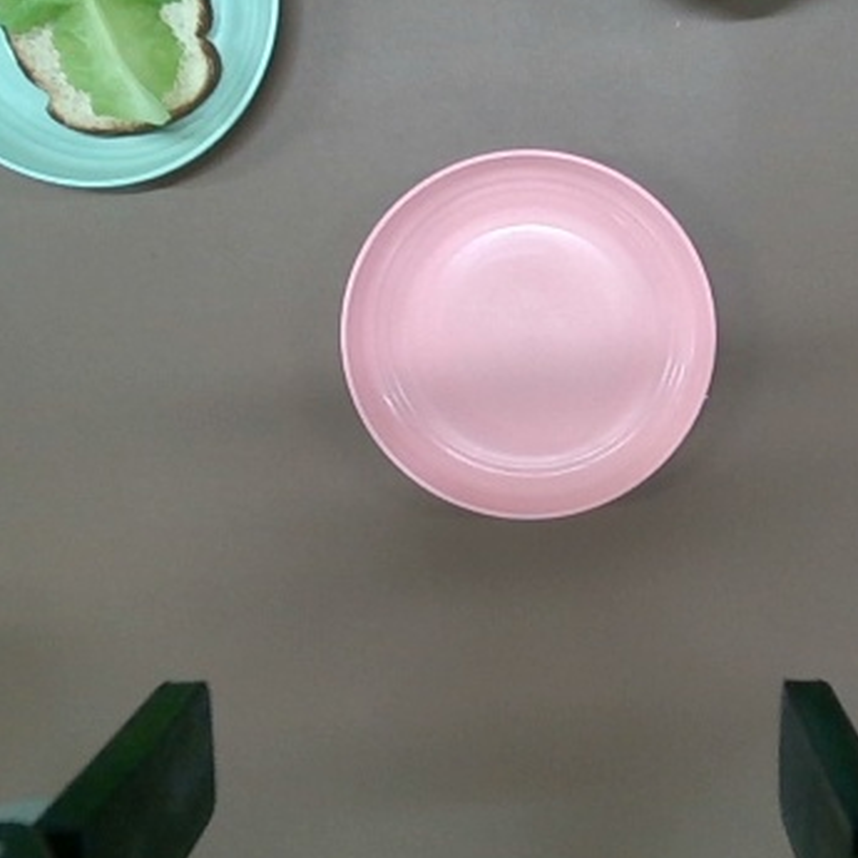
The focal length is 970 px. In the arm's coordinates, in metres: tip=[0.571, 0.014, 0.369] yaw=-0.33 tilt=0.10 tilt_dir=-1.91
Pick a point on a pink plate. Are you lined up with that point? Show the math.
Pink plate: pixel (528, 309)
Going straight down, the gripper lands at: (541, 327)
Offset right in the picture ≈ -0.008 m
Offset up in the picture ≈ 0.010 m
Picture right, in the arm's axes = (cos(yaw), sin(yaw)) = (cos(-0.33), sin(-0.33)) = (0.946, -0.324)
Picture up, in the arm's axes = (-sin(yaw), cos(yaw)) = (0.324, 0.946)
Move = offset right * picture right + offset up * picture up = -0.008 * (0.946, -0.324) + 0.010 * (0.324, 0.946) = (-0.004, 0.012) m
New position = tip + move = (0.571, 0.014) + (-0.004, 0.012) = (0.567, 0.026) m
Distance to move = sqrt((-0.004)^2 + 0.012^2) = 0.013 m
Lined up (within 0.02 m)? 0.013 < 0.02, so yes
